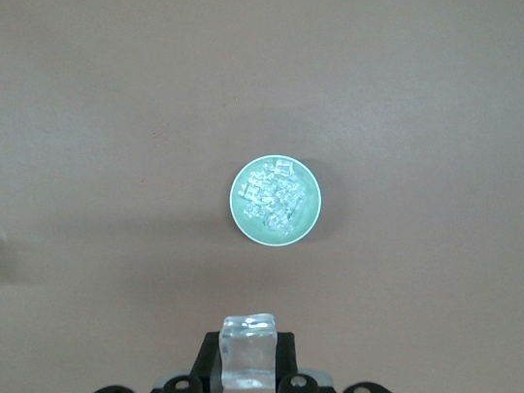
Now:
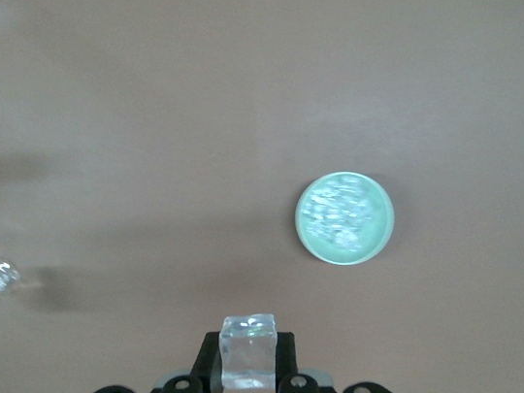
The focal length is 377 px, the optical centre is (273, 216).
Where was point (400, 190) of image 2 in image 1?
[335, 176]
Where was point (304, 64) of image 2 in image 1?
[244, 49]
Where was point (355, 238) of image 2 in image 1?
[287, 221]
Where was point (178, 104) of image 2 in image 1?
[122, 84]
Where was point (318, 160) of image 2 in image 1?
[256, 144]
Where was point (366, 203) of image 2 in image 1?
[298, 187]
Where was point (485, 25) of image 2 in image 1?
[421, 17]
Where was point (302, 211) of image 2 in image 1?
[237, 192]
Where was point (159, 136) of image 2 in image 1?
[104, 115]
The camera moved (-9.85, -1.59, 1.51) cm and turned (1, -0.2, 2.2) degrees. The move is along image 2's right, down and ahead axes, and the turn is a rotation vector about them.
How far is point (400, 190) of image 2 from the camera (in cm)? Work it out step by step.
Same point in image 1: (335, 176)
Lens distortion: small
Without the rotation = (335, 176) rotated by (-1, 0.2, -2.2) degrees = (335, 180)
Disparity in x = 335 − 400 = -65 px
Pixels from centre = 335 − 273 = 62 px
Depth = (focal length × move right − pixels from centre × move ahead) ÷ disparity = (377 × (-9.85) − 62 × 1.51) ÷ (-65) = (-3713.45 − 93.62) ÷ (-65) = -3807.07 ÷ (-65) = 58.6 cm
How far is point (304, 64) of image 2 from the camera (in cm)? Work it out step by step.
Same point in image 1: (244, 49)
Lens distortion: small
Without the rotation = (244, 49) rotated by (-1, 0.2, -2.2) degrees = (239, 58)
Disparity in x = 239 − 304 = -65 px
Pixels from centre = 239 − 273 = -34 px
Depth = (focal length × move right − pixels from centre × move ahead) ÷ disparity = (377 × (-9.85) − (-34) × 1.51) ÷ (-65) = (-3713.45 − (-51.34)) ÷ (-65) = -3662.11 ÷ (-65) = 56.3 cm
